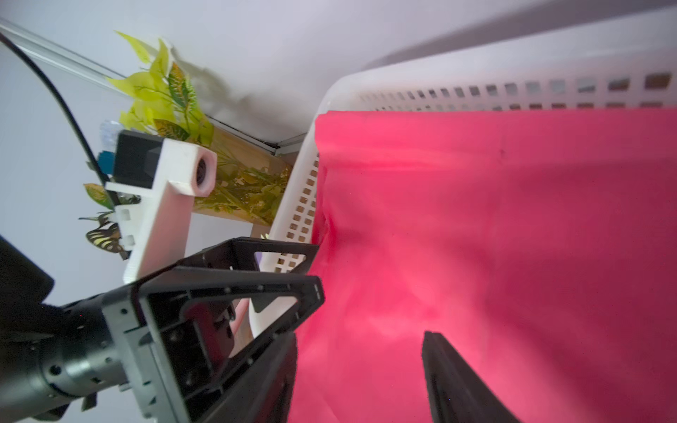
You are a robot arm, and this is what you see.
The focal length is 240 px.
Relative to the camera, the point at (x=432, y=153) sits at a depth of 5.5 inches.
Seen from the camera, the point at (x=108, y=347) lies at a depth of 5.4 inches.
In camera coordinates, the point at (x=282, y=229) has a depth of 10.7 inches.
The point at (x=148, y=141) has a depth from the camera of 5.6 inches.
Seen from the camera, the point at (x=155, y=218) lies at a depth of 5.3 inches.
